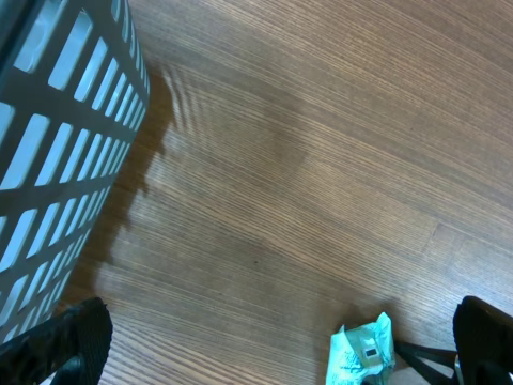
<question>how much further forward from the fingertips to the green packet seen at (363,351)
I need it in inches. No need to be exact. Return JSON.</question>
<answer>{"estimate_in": 6}</answer>
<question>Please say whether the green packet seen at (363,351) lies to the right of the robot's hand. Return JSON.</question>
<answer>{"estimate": true}</answer>
